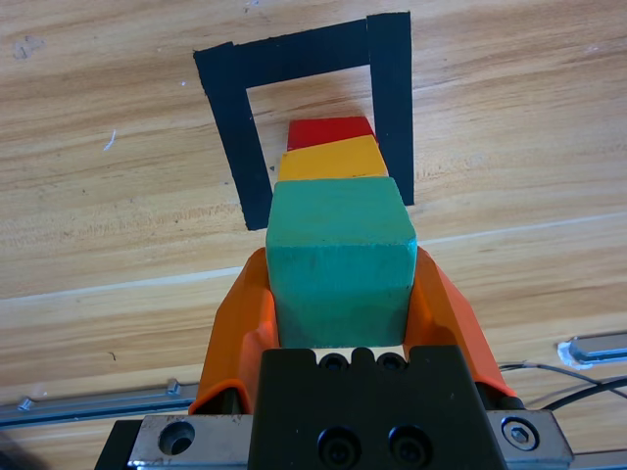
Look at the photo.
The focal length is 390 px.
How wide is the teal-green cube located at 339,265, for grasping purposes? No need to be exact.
about 4 cm
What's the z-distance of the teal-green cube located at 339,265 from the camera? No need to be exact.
about 11 cm
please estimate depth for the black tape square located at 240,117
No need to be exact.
about 20 cm
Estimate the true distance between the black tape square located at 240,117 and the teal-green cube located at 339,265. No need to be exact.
about 13 cm
